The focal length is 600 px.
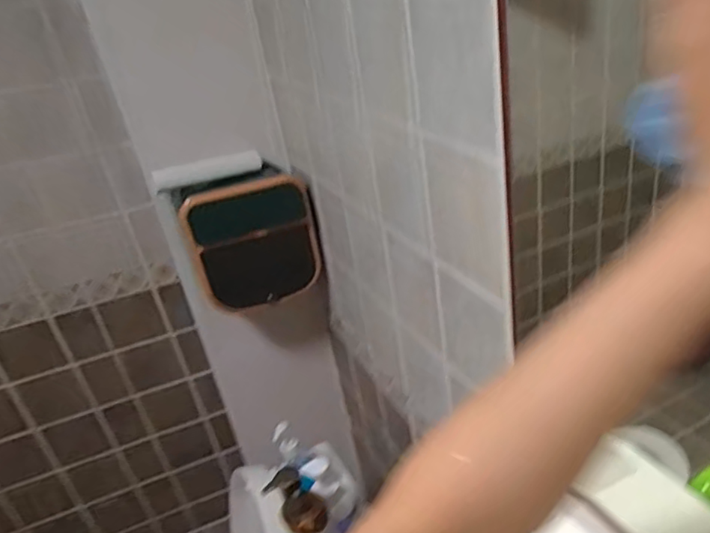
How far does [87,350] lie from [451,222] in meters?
1.35

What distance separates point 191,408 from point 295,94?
3.620ft

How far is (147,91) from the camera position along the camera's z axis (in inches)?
43.85

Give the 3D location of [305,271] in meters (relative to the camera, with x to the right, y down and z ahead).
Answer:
(-0.083, 0.017, 1.200)

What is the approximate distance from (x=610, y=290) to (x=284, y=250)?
942mm

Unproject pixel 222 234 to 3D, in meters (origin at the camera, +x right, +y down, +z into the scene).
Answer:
(-0.219, -0.049, 1.117)

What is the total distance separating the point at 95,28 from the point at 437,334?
732mm

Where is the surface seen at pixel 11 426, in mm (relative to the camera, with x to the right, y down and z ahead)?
(-889, 439, 1722)

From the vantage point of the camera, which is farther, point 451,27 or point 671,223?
point 451,27

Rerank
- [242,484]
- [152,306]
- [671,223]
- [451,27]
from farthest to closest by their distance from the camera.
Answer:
1. [152,306]
2. [242,484]
3. [451,27]
4. [671,223]

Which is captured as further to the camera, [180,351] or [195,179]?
[180,351]

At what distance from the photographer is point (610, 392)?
0.25 m

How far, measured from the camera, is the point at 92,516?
1911 millimetres

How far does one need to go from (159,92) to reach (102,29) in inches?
4.61

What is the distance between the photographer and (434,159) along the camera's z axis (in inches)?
25.75

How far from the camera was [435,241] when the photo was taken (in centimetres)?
71.0

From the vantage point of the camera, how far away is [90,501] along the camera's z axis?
6.188ft

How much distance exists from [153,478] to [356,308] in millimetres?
1150

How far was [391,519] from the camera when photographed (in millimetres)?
279

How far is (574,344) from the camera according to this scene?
25.7 cm

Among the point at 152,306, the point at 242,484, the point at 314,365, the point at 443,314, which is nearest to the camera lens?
the point at 443,314

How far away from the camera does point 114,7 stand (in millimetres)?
1049

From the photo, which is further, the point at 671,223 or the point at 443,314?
the point at 443,314
